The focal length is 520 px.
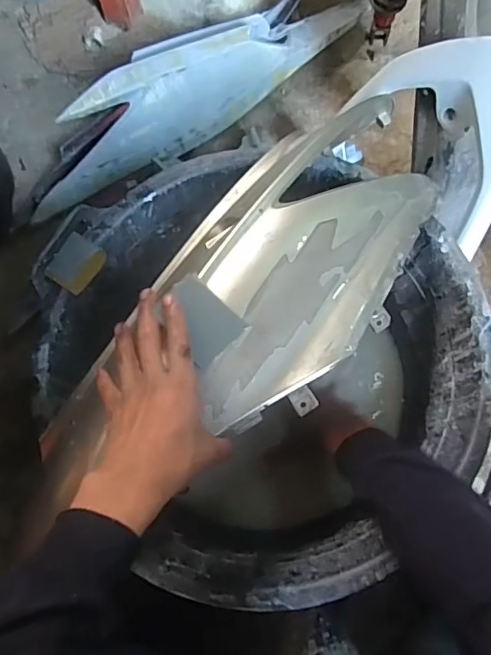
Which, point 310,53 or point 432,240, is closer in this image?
point 432,240

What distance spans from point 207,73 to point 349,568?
0.70 m

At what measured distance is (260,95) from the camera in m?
0.89

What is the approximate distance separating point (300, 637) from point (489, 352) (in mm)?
438

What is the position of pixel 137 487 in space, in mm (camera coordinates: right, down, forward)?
(-75, 111, 365)

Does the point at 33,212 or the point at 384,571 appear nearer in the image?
the point at 384,571

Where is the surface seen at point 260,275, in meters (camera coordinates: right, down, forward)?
(0.014, -0.047, 0.481)

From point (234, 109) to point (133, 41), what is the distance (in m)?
0.25

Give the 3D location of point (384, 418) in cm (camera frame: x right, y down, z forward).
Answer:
(16.9, 11.1, 63.0)

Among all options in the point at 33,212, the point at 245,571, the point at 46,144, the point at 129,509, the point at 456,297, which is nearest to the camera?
the point at 129,509

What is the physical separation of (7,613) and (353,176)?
50.9 centimetres

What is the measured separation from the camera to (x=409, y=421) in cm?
64.2

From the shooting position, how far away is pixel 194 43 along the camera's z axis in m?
0.81

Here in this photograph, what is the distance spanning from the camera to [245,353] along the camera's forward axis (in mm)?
460

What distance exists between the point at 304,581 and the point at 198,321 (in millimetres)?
258

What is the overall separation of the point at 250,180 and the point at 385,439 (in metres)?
0.31

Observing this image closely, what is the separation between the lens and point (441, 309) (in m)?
0.58

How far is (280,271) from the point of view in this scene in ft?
1.59

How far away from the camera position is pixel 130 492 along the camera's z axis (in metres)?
0.36

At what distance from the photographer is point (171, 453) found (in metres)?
0.39

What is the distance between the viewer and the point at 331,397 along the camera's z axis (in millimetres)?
638

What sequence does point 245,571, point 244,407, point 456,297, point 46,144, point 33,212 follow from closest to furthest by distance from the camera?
point 244,407, point 245,571, point 456,297, point 33,212, point 46,144

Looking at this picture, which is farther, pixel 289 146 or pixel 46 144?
pixel 46 144
